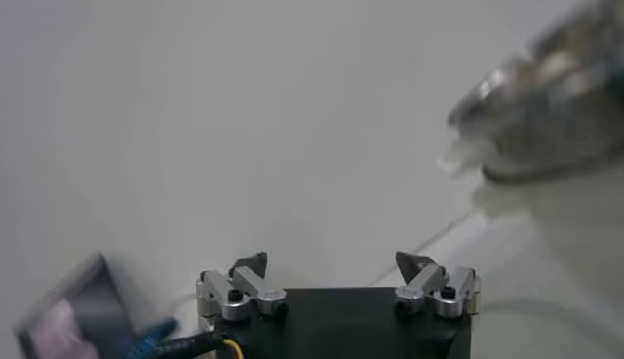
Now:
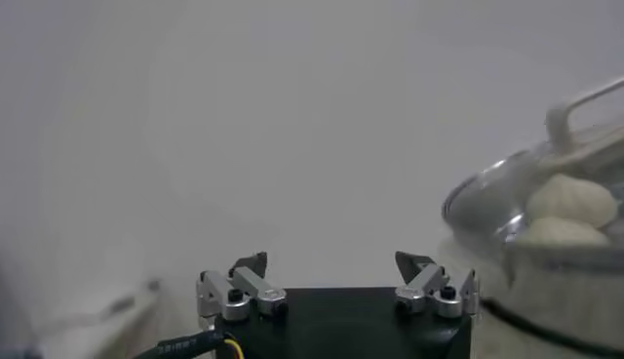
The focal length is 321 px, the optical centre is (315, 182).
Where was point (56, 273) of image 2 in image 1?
[162, 255]
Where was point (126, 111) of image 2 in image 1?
[182, 113]
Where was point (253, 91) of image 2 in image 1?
[278, 67]
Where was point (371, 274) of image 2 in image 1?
[419, 204]
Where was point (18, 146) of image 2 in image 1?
[113, 162]
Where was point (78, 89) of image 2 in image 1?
[143, 105]
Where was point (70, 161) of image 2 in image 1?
[151, 164]
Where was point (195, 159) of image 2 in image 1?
[245, 138]
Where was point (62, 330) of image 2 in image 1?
[177, 298]
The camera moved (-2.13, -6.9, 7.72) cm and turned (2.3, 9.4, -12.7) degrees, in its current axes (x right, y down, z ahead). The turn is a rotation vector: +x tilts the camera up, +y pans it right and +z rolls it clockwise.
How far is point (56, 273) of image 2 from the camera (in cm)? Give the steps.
Same point in image 1: (162, 255)
Lens distortion: small
Without the rotation = (162, 255) rotated by (-2.3, -9.4, 12.7) degrees = (74, 231)
Shift in y = 231 - 273 = -42 px
Pixels from centre = 231 - 182 = 49 px
Depth = (focal length · move down - pixels from centre · move ahead) / shift = (321 · (-6.9) - 49 · 7.72) / (-42) = (-2214.9 - 378.28) / (-42) = -2593.18 / (-42) = 61.7 cm
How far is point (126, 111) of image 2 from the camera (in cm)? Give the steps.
Same point in image 1: (182, 113)
Lens distortion: small
Without the rotation = (182, 113) rotated by (-2.3, -9.4, 12.7) degrees = (137, 86)
Shift in y = 86 - 111 = -25 px
Pixels from centre = 86 - 182 = -96 px
Depth = (focal length · move down - pixels from centre · move ahead) / shift = (321 · (-6.9) - (-96) · 7.72) / (-25) = (-2214.9 - (-741.12)) / (-25) = -1473.78 / (-25) = 59.0 cm
